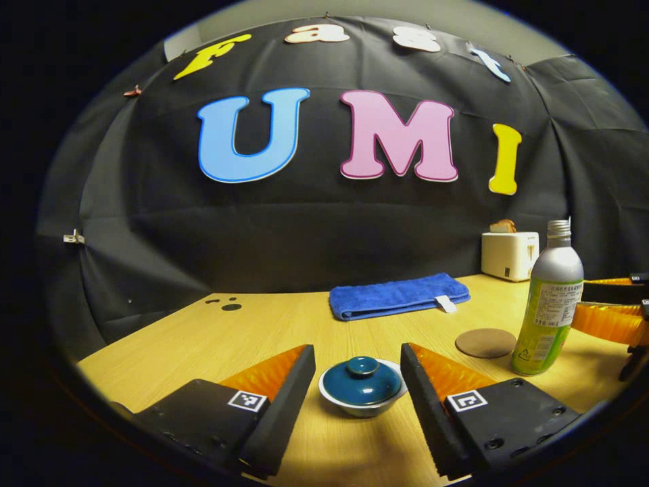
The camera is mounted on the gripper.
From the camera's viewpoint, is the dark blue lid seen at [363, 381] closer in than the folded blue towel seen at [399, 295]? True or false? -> True.
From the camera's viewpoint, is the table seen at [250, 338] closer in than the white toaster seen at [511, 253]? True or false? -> True.
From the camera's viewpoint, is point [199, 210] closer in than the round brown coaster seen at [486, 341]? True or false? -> False.
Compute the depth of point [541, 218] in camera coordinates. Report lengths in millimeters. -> Looks like 481 millimeters.
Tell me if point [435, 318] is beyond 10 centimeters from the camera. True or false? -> True.
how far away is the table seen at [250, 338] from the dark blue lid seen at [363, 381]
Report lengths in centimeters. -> It comes to 25.2 centimeters.
